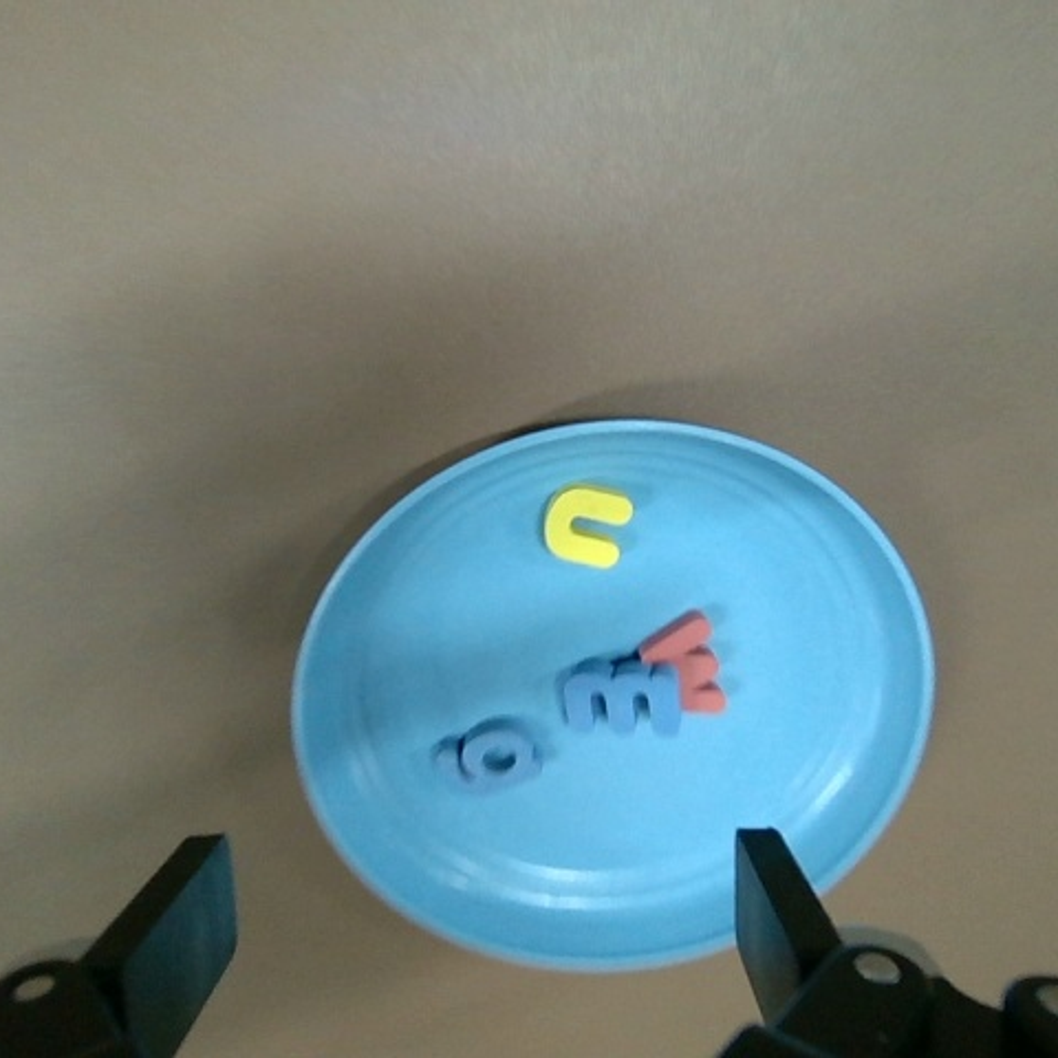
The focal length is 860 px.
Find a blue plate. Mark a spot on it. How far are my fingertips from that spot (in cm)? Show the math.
Where the fingertips would meet: pixel (486, 843), depth: about 16.4 cm
Blue plate: pixel (452, 627), depth: about 27.3 cm
Forward = object depth - fingertip depth = 27.3 - 16.4 = 10.9 cm
Right of the fingertips: about -1.8 cm
Down from the fingertips: about -3.0 cm
Distance = sqrt(forward^2 + right^2 + down^2) = sqrt(10.9^2 + (-1.8)^2 + (-3.0)^2) = 11.4 cm
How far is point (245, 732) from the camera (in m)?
0.287
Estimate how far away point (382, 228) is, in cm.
23.3
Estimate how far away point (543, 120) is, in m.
0.225
